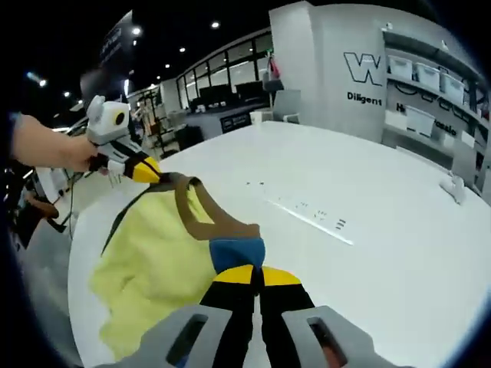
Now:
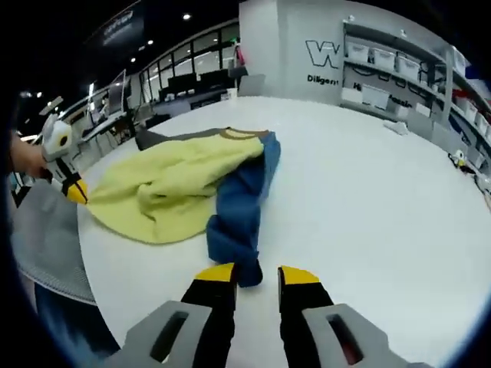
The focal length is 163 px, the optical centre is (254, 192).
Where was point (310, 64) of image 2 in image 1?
[350, 80]
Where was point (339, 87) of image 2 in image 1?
[382, 107]
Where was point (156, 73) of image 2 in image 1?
[193, 81]
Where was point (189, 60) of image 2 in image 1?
[225, 70]
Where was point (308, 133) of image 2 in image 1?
[332, 248]
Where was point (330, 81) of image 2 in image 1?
[371, 100]
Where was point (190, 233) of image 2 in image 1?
out of view
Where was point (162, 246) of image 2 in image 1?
out of view
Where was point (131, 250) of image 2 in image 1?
out of view
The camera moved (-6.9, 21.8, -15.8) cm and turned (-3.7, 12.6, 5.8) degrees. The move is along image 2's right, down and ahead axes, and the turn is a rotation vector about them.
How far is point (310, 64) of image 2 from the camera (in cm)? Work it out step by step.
Same point in image 1: (350, 80)
Lens distortion: too large to triangulate
Depth by eye ~ 183.7 cm
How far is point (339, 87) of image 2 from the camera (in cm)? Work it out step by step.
Same point in image 1: (382, 107)
Lens distortion: too large to triangulate
Depth by eye ~ 183.6 cm
